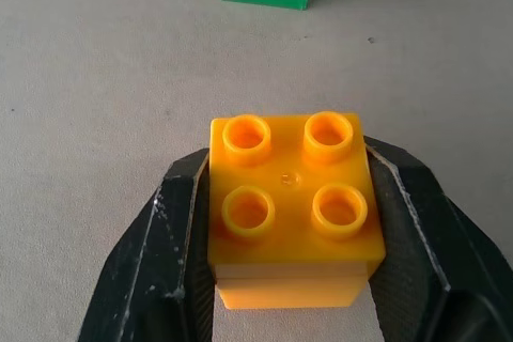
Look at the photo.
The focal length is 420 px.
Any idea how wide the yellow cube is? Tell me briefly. I'd estimate 0.031 metres.
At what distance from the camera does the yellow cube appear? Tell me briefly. Roughly 0.080 metres.
